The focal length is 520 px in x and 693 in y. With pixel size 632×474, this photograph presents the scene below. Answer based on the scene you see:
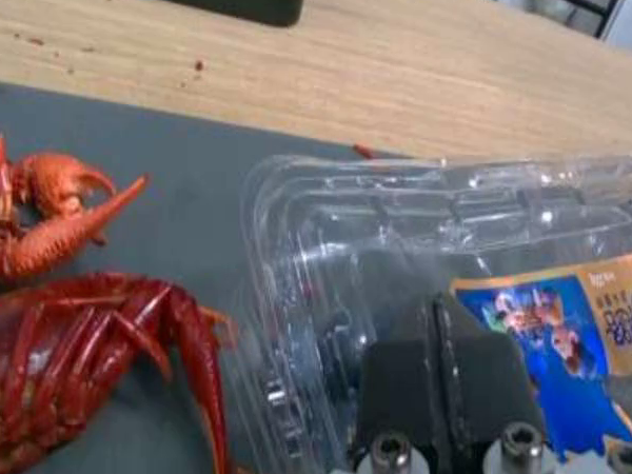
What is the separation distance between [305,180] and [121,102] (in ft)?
0.265

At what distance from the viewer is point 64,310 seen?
0.433 ft

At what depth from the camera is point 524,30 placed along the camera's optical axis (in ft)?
1.530

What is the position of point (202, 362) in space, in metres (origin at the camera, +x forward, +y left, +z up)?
(0.140, 0.029, -0.025)

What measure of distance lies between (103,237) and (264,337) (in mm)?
58

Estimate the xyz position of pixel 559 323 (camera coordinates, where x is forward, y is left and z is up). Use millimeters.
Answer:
(175, -88, -23)

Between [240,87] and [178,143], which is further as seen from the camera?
[240,87]

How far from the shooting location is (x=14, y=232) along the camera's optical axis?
16.4cm

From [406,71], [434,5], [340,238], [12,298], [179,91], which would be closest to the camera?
[12,298]

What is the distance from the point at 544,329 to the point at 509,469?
95mm

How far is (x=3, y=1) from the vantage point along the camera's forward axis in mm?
257

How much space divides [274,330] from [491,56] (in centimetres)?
29.8

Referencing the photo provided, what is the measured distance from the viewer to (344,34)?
34.1 cm

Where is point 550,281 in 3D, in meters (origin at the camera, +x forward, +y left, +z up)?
(0.191, -0.092, -0.013)

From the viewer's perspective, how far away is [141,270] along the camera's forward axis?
180 millimetres

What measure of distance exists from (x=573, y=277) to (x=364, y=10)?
0.236 metres

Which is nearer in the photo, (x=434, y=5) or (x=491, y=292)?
(x=491, y=292)

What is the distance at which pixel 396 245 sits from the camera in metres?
0.213

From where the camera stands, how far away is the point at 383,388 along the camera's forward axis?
11.4 centimetres

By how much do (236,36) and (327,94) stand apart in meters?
0.056

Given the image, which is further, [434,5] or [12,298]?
[434,5]

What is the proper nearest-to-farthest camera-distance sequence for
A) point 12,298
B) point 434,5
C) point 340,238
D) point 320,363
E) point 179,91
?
point 12,298
point 320,363
point 340,238
point 179,91
point 434,5

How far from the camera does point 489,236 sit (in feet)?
0.705
